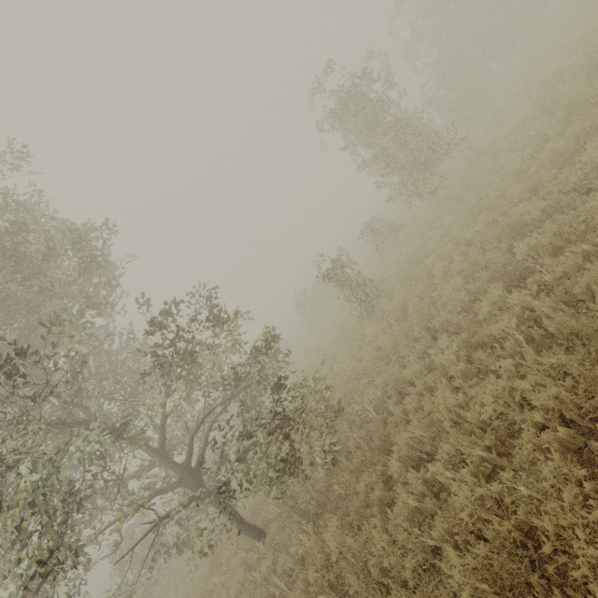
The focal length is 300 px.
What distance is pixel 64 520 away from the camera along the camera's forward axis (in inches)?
170

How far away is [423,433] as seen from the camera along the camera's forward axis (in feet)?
15.9

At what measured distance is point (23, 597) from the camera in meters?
3.88

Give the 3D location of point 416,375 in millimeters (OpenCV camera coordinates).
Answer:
(2554, 1658, 6512)

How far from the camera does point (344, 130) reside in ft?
38.8

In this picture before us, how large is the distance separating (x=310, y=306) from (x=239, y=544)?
50.2ft

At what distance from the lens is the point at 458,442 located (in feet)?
14.9

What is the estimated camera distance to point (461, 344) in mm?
5910

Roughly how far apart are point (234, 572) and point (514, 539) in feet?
27.6

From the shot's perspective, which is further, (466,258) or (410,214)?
(410,214)

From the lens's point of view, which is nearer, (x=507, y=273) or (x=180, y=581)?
(x=507, y=273)

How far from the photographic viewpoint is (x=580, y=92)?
7617 mm

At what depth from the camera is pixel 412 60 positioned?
19.2 metres

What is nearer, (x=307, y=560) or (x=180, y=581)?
(x=307, y=560)

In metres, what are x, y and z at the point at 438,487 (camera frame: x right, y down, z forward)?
(2.19, 2.95, 4.69)

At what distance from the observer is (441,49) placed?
1753 cm

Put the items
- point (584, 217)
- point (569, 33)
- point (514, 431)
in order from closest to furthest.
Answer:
1. point (514, 431)
2. point (584, 217)
3. point (569, 33)

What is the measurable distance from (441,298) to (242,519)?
25.5ft

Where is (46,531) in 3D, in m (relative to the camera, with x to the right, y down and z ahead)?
(-3.43, 3.15, 4.06)

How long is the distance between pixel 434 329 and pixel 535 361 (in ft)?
10.2

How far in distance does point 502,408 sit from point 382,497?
2813 mm

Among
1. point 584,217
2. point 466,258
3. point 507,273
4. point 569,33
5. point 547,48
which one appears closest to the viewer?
point 584,217

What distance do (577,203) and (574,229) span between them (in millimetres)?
985
